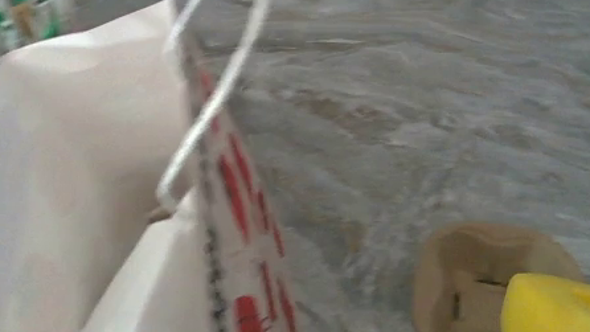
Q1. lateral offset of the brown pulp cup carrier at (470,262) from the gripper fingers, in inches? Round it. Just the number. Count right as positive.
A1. +7

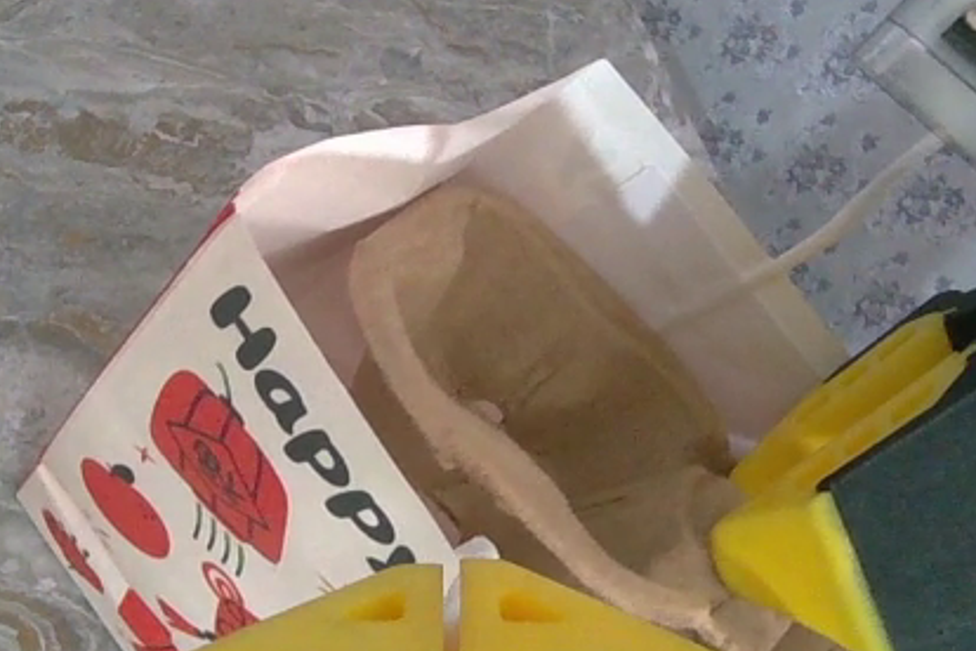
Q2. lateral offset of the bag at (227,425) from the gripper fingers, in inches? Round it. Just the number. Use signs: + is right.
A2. -2

